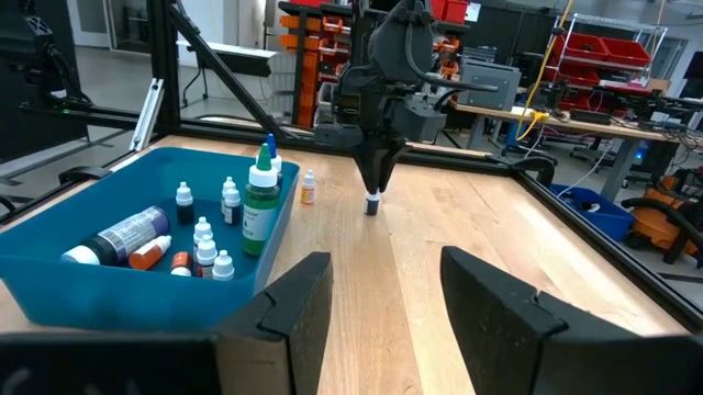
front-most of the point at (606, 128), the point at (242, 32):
The point at (606, 128).
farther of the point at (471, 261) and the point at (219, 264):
The point at (219, 264).
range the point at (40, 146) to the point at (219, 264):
3.20 metres.
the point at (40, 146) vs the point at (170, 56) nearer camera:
The point at (170, 56).
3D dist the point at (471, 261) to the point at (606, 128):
2.78 metres.
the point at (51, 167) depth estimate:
2.41 metres.
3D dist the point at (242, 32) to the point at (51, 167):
3.00 metres.
